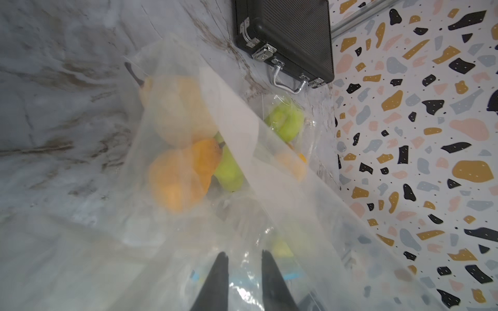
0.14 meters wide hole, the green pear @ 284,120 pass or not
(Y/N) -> Y
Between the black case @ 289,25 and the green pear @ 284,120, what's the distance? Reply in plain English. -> Close to 0.171 meters.
